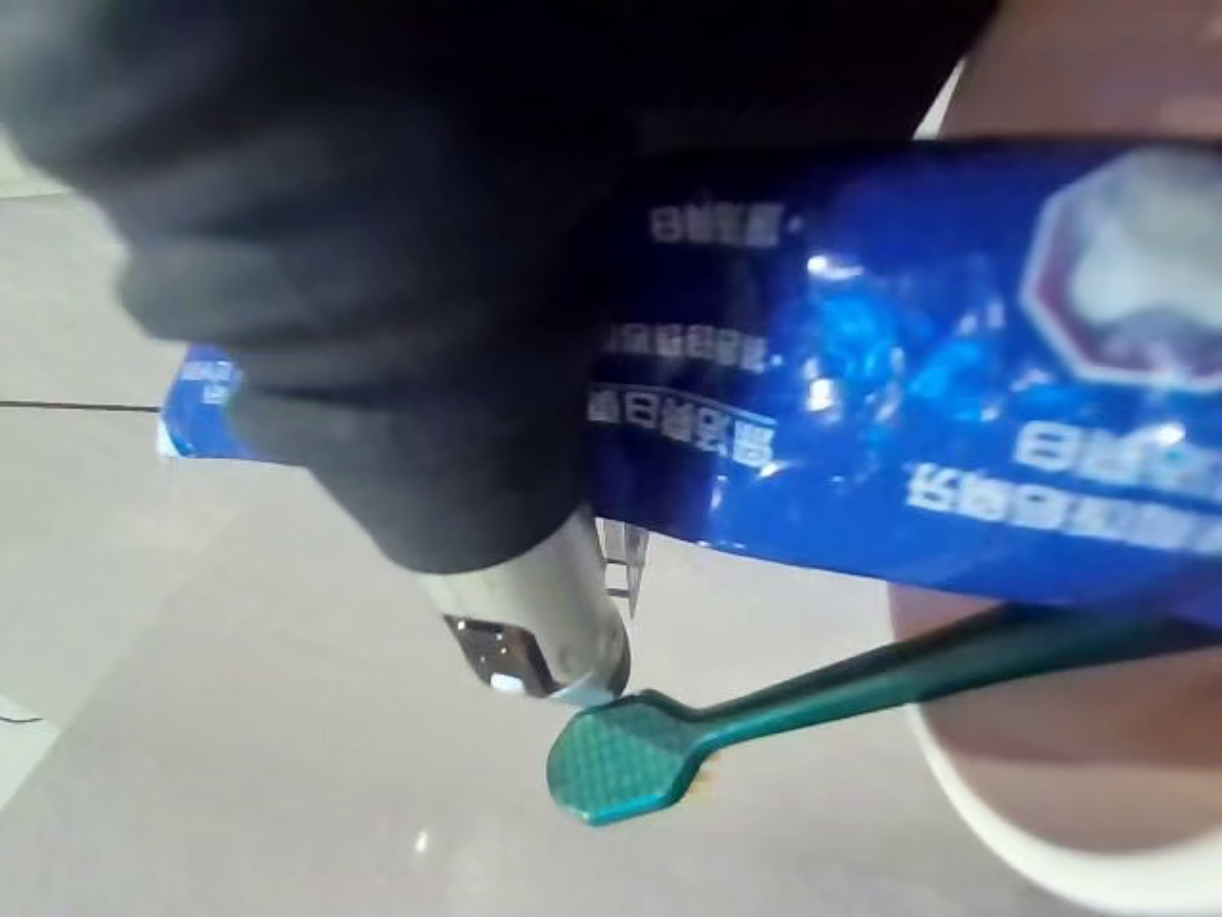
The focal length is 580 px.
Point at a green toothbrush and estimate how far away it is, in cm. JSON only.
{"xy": [621, 759], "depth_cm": 10.6}
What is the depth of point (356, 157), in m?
0.040
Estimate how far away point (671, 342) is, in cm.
7.6
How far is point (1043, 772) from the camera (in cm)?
7.1
